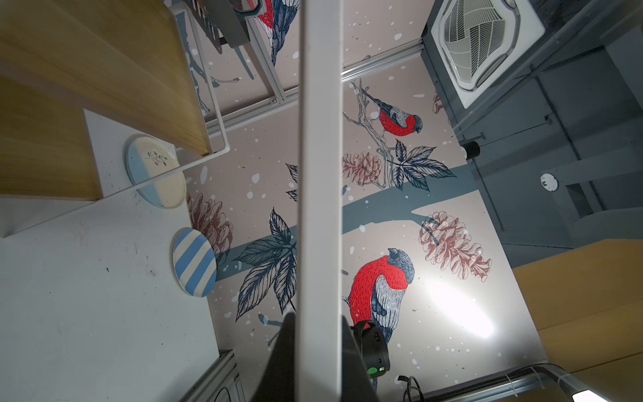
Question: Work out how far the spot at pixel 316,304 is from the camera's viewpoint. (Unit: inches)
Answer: 2.3 inches

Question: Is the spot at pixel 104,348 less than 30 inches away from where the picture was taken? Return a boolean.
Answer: true

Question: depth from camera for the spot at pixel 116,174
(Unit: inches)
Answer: 21.3 inches

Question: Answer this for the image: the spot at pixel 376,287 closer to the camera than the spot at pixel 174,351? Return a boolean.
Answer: false

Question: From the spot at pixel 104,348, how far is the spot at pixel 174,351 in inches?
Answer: 6.8 inches

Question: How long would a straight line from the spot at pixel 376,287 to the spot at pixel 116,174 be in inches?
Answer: 30.5 inches

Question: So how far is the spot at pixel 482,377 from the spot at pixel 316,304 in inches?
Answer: 35.9 inches

